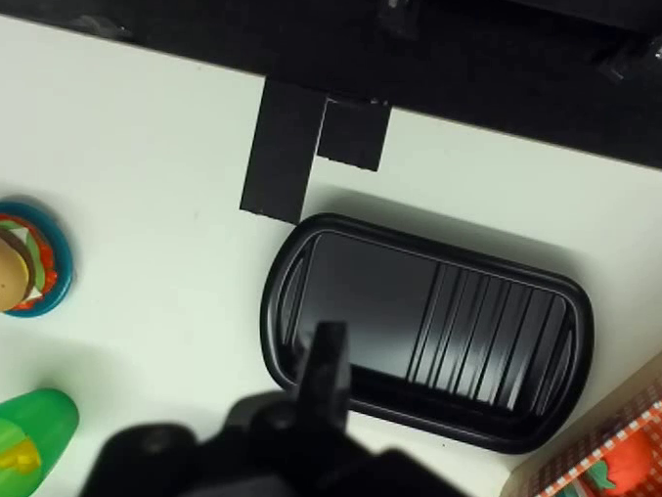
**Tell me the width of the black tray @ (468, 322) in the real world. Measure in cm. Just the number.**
15.2

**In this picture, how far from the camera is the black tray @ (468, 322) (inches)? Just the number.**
22.8

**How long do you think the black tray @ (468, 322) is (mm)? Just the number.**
259

